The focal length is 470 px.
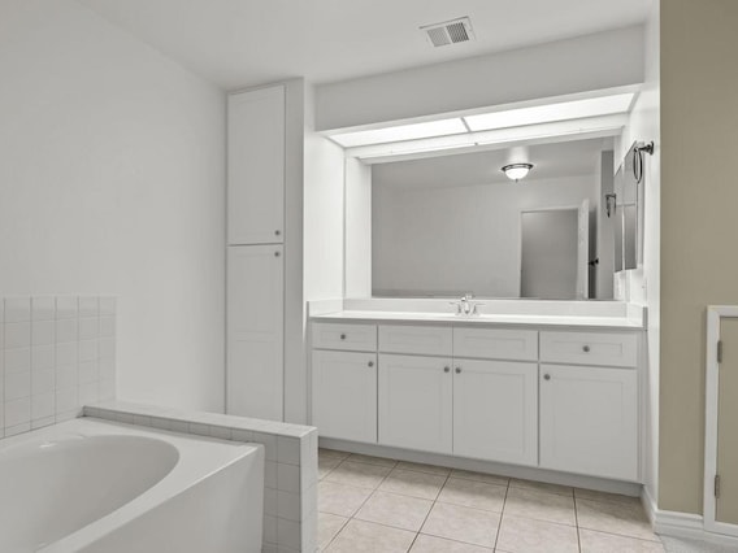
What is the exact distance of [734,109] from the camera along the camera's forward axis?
1.98 metres

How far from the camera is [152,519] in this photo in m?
1.24

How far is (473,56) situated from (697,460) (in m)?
2.26

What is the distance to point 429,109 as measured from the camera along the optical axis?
2.80 m

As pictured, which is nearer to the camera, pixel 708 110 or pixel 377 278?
pixel 708 110

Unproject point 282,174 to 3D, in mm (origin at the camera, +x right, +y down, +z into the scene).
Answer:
(-550, -647, 2977)

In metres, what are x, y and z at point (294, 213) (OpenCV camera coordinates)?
(-0.47, -0.40, 2.95)

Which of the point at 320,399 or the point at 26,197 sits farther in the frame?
the point at 320,399

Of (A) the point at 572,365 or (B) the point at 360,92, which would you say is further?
(B) the point at 360,92

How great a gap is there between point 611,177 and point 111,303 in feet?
9.42

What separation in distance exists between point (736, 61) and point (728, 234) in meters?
0.70

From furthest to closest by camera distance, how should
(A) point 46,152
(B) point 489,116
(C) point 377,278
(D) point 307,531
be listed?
1. (C) point 377,278
2. (B) point 489,116
3. (A) point 46,152
4. (D) point 307,531

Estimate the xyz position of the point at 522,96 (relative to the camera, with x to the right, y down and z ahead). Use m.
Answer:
(0.84, -0.98, 2.61)

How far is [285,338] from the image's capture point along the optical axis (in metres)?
2.97

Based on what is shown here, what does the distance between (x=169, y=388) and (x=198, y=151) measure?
143 centimetres

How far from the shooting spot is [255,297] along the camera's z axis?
3.03 meters

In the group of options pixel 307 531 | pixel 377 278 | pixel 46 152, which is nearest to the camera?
pixel 307 531

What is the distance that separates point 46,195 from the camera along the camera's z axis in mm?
1965

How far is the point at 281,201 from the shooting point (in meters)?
2.98

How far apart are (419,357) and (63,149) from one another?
6.71 ft

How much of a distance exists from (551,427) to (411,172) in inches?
73.9

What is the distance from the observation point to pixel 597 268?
9.44 ft

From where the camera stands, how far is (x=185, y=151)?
277 cm
